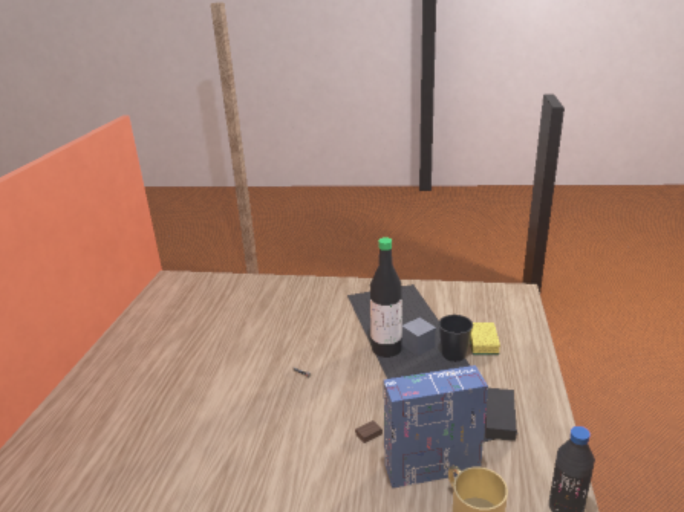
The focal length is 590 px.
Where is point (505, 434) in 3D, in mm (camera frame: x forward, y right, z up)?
(1166, 331, -362)

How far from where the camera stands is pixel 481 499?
3.437 feet

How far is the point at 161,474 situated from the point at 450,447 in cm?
55.9

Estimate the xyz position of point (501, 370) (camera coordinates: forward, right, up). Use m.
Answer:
(1.372, 0.378, -0.273)

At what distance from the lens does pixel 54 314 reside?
1393 mm

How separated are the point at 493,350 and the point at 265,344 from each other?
0.574m

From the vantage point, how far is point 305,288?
1.763 m

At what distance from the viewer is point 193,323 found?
1.621m

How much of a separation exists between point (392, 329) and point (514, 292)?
0.478m

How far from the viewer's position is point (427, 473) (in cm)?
108.3

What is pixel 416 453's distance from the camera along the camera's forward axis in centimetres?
105.4

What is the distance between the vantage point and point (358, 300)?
1.683 meters

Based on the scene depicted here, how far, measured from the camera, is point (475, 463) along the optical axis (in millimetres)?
1094

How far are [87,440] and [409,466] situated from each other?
67.3 cm

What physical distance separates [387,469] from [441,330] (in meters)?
0.387

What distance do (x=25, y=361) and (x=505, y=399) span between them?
1.040 meters

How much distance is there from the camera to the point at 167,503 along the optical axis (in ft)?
3.562

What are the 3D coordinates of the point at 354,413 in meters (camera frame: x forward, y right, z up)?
(1.270, 0.028, -0.343)
